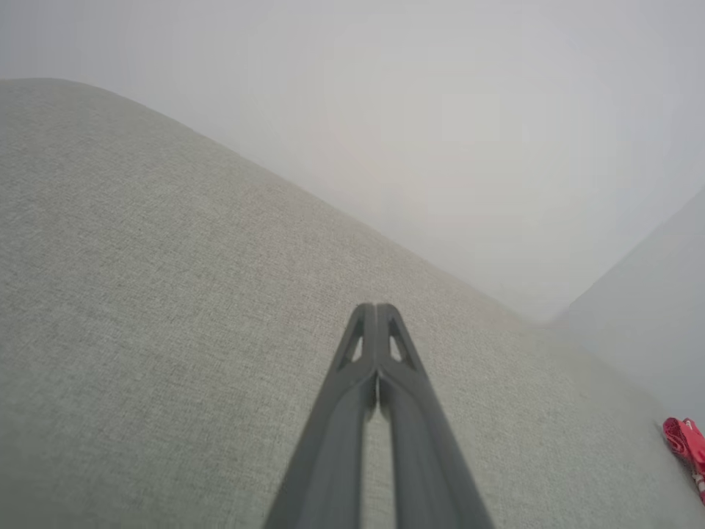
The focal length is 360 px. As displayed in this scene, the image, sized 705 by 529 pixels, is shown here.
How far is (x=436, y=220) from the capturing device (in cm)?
71.6

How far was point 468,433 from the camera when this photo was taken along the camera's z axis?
264mm

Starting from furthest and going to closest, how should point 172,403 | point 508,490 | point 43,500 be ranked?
1. point 508,490
2. point 172,403
3. point 43,500

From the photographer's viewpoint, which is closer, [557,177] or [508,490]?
[508,490]

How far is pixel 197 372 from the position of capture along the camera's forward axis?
0.20 m

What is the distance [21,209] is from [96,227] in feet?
0.13

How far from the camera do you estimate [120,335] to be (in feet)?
0.65

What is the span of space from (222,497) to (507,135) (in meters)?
0.65

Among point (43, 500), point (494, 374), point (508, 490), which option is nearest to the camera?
point (43, 500)

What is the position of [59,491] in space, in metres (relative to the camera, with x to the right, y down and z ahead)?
(-0.117, 0.091, 0.148)

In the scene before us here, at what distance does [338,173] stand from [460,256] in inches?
12.29

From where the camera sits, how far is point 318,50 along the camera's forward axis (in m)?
0.56

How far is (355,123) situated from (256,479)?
1.857ft

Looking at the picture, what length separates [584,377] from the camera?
45.3cm

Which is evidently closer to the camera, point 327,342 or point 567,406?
point 327,342

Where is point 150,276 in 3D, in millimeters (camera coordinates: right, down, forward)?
(-126, 8, 234)

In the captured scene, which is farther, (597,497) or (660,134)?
(660,134)

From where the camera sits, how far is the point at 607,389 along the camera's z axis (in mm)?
465

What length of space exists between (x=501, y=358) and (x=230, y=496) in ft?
0.95

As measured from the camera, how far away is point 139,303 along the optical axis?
0.22m

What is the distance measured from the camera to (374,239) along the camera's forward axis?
1.440ft

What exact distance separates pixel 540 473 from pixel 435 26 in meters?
0.60

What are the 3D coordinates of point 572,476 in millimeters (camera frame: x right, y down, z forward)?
(183, 178, 287)
